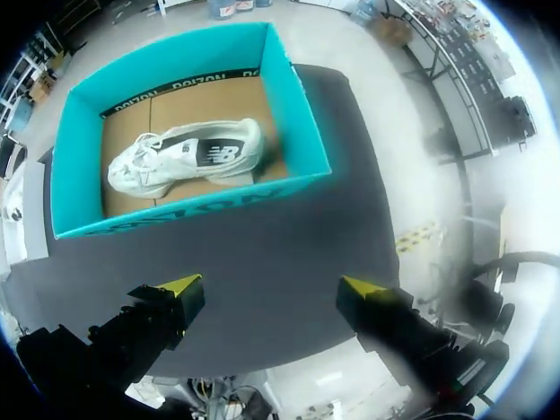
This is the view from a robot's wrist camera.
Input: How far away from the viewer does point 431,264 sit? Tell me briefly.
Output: 1394 mm or so.
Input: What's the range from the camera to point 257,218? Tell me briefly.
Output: It's roughly 336 mm from the lens.
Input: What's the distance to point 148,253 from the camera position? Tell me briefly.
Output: Approximately 293 mm.
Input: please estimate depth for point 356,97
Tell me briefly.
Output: 1304 mm.
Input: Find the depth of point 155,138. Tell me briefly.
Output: The depth is 215 mm.
